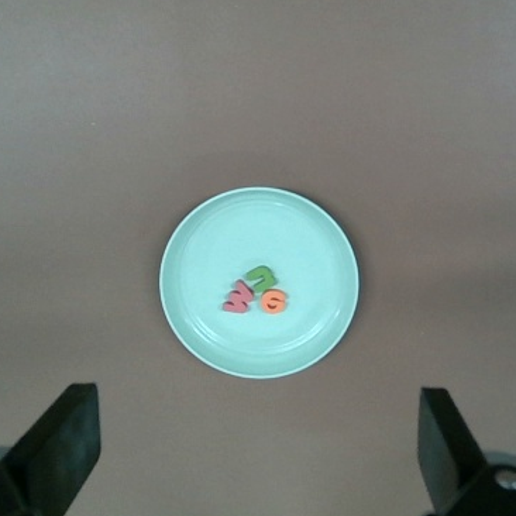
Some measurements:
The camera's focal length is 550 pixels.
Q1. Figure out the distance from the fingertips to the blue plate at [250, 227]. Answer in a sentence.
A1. The straight-line distance between the gripper tips and the blue plate is 0.392 m.

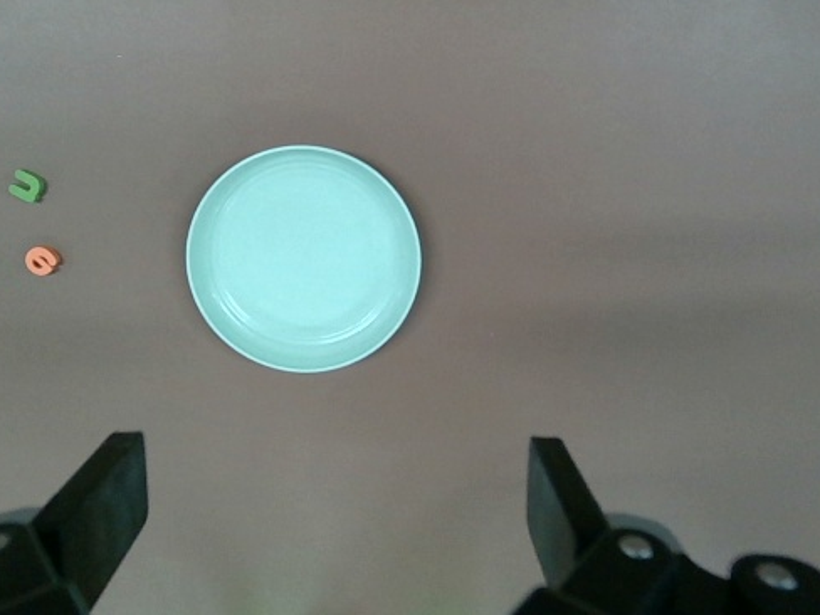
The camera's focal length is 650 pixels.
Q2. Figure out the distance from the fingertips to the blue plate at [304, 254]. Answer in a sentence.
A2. The straight-line distance between the gripper tips and the blue plate is 0.410 m.

